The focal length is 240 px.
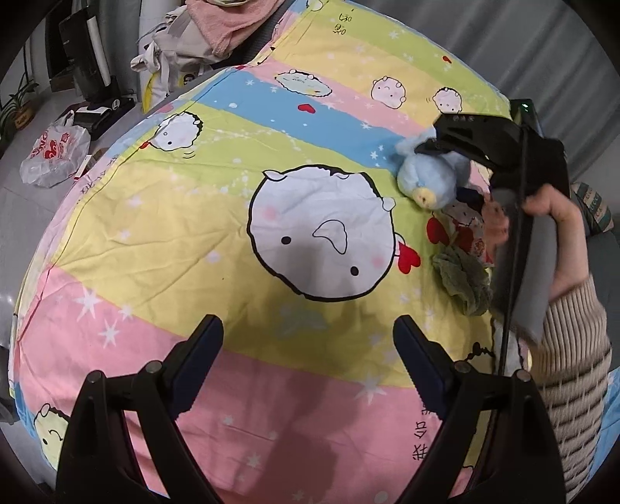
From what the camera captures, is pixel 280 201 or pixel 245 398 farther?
pixel 280 201

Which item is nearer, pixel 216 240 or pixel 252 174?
pixel 216 240

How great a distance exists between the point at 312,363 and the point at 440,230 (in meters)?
0.222

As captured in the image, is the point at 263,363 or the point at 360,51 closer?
the point at 263,363

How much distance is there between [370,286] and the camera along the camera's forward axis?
0.199 meters

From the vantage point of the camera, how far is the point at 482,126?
0.439ft

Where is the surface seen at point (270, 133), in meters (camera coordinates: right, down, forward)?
(-0.045, -0.137, 0.243)

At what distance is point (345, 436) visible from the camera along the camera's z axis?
133mm

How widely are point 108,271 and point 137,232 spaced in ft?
0.129

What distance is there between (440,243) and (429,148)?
0.111 metres

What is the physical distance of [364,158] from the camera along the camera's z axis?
275 mm

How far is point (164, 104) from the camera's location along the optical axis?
0.741ft

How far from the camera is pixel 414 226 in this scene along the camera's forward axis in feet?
0.824

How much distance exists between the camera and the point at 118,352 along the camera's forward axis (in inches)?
4.31

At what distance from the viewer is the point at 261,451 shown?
0.112 m

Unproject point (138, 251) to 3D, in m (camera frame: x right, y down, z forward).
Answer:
(-0.128, -0.002, 0.143)

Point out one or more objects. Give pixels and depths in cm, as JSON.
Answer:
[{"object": "crumpled green cloth", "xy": [465, 282], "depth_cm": 19.6}, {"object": "yellowish snout", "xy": [425, 199], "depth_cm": 23.2}, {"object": "red-and-white patterned cloth", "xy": [463, 229], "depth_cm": 26.0}, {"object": "striped cartoon-print bedsheet", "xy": [154, 216], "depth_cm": 15.9}]

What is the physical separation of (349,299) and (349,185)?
12.1 cm
